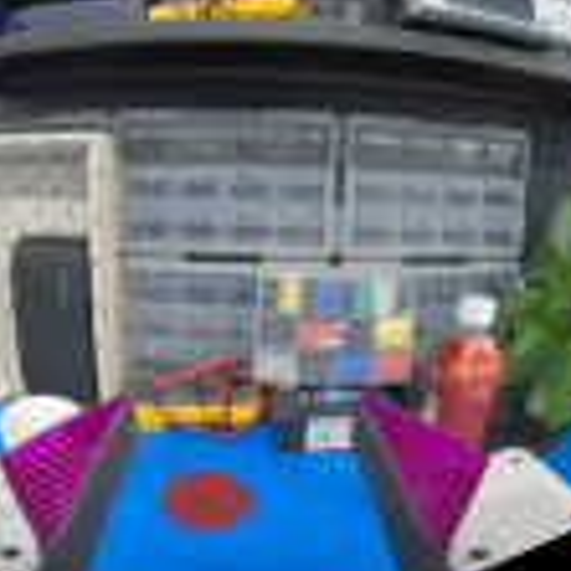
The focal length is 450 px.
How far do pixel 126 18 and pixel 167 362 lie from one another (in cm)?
44.7

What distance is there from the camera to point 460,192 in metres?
0.567

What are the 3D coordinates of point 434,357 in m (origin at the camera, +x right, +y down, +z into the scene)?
(0.126, 0.063, 0.362)

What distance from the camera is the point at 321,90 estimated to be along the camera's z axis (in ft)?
2.177

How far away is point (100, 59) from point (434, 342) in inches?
23.05

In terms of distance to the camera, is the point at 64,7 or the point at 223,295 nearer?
the point at 64,7

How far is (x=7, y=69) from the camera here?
45.8cm

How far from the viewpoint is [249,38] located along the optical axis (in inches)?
14.77

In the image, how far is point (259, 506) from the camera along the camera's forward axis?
41.1cm

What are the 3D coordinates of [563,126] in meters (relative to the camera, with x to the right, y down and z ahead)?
(0.544, -0.279, 0.699)

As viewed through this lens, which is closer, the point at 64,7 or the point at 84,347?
the point at 64,7

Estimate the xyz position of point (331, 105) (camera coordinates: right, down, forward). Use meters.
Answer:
(0.078, -0.282, 0.671)

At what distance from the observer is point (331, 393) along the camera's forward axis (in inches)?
21.35

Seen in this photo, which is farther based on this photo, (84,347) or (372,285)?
(372,285)

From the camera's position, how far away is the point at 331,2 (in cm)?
61.6

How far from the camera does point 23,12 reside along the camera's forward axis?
38.7cm

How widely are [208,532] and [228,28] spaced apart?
470 millimetres

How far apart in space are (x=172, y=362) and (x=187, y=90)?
0.419 metres

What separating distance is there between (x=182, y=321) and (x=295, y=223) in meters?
0.199

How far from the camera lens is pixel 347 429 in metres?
0.502

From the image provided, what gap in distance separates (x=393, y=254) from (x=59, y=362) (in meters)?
0.449

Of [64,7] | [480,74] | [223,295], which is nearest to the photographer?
[64,7]

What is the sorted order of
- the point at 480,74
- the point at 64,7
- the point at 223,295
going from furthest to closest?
the point at 223,295
the point at 480,74
the point at 64,7
